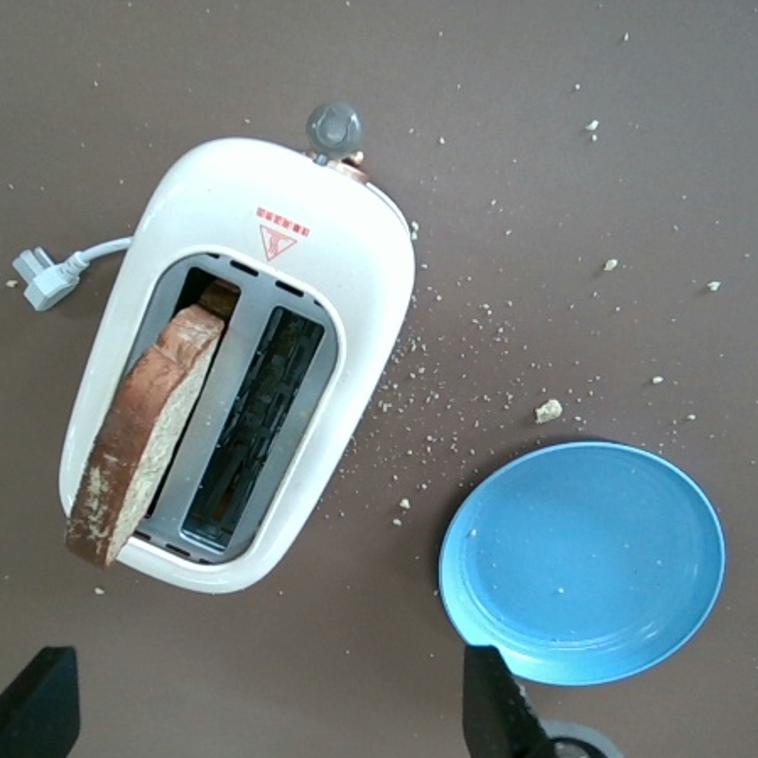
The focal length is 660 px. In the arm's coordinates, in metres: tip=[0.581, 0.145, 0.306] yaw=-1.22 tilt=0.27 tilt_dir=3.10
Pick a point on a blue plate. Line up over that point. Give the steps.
Blue plate: at (584, 552)
Where the gripper would land: (325, 438)
Offset right in the picture ≈ 0.176 m
Offset up in the picture ≈ -0.147 m
Picture right, in the arm's axes = (cos(yaw), sin(yaw)) = (cos(-1.22), sin(-1.22)) = (0.344, -0.939)
Picture up, in the arm's axes = (-sin(yaw), cos(yaw)) = (0.939, 0.344)
Move = offset right × picture right + offset up × picture up = 0.176 × (0.344, -0.939) + (-0.147) × (0.939, 0.344) = (-0.077, -0.216) m
Goal = tip + move = (0.581, 0.145) + (-0.077, -0.216) = (0.504, -0.071) m
Length of the move = √((-0.077)² + (-0.216)²) = 0.229 m
Lined up already (within 0.02 m)? 0.229 ≥ 0.02, so no
